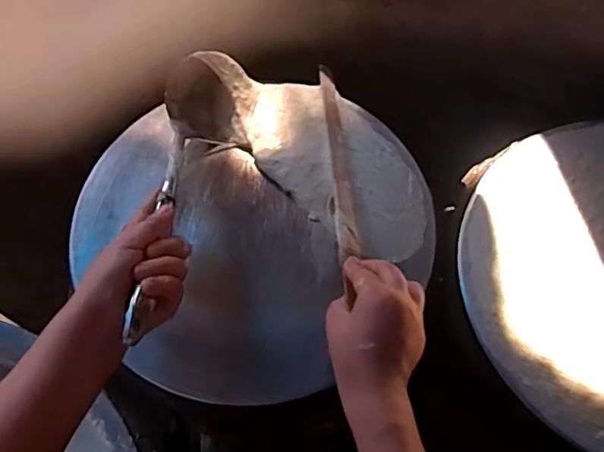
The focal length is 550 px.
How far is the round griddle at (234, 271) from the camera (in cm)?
56.4
